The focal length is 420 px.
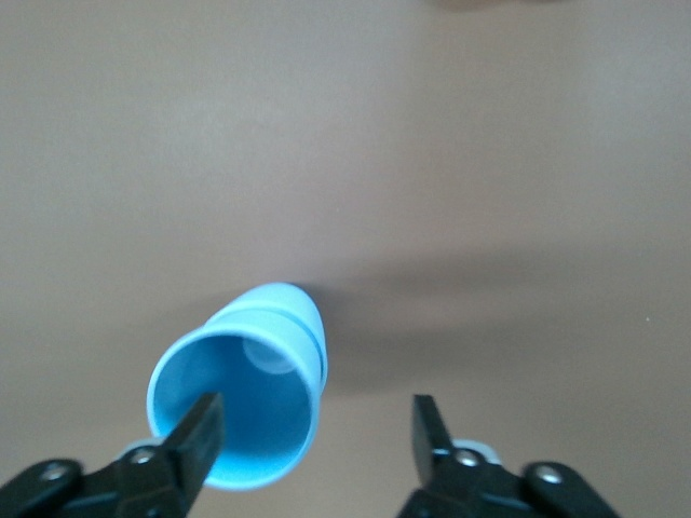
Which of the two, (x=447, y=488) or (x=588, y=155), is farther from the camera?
(x=588, y=155)

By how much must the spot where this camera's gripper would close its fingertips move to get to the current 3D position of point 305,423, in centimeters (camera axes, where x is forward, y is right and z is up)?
(5.7, -1.2, -2.6)

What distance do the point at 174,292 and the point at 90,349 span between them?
87mm

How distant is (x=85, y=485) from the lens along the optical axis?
4.17 inches

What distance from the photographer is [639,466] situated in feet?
1.228

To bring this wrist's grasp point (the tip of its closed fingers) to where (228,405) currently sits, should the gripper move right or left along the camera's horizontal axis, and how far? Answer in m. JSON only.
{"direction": "left", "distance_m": 0.064}

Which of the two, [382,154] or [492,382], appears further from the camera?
[492,382]

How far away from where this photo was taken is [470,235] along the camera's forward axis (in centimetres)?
33.5

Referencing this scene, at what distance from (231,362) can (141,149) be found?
0.176 meters

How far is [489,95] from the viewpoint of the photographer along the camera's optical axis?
318 mm

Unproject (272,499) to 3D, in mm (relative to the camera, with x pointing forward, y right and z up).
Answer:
(371, -68, -213)

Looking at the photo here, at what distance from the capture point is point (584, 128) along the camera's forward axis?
0.323 m

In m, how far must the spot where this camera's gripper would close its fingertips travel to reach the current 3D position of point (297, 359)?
0.042

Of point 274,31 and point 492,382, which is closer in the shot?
point 274,31

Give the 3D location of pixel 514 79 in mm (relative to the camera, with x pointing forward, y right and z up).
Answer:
(316, 127, 138)

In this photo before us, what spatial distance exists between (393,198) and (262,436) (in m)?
0.195

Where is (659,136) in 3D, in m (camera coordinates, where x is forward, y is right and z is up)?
(0.326, 0.245, 0.098)

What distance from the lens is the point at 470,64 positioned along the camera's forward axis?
314mm

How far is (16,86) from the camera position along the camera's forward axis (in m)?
0.308

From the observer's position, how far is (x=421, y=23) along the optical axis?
30.8 centimetres

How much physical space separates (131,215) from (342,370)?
211 mm

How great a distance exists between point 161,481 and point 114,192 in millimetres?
282

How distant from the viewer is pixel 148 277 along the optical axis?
1.098 feet

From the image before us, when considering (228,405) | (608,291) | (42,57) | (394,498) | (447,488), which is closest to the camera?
(447,488)

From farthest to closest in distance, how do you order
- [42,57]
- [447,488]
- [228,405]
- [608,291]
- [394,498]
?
[394,498] → [608,291] → [42,57] → [228,405] → [447,488]

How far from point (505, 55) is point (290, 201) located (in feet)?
0.646

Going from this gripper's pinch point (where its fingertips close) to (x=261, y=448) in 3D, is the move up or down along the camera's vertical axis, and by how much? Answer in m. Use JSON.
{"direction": "down", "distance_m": 0.041}
